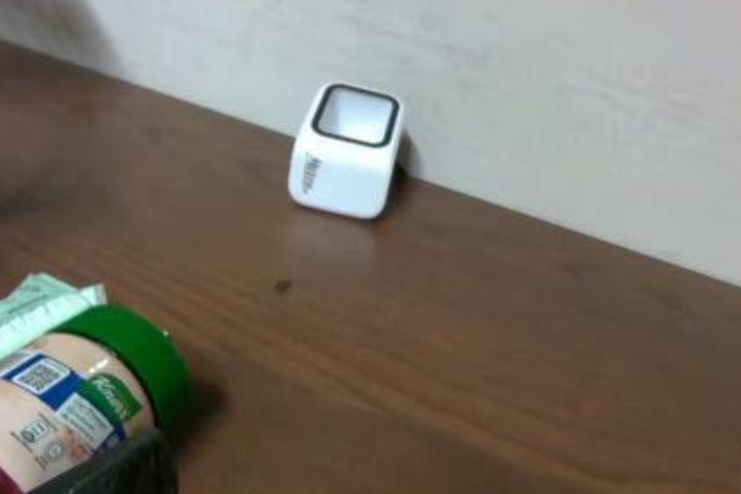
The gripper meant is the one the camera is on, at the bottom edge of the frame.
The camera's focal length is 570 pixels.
left or right from the jaws to the jar ... Left.
forward fingertip travel left to the jar ... 105 millimetres.
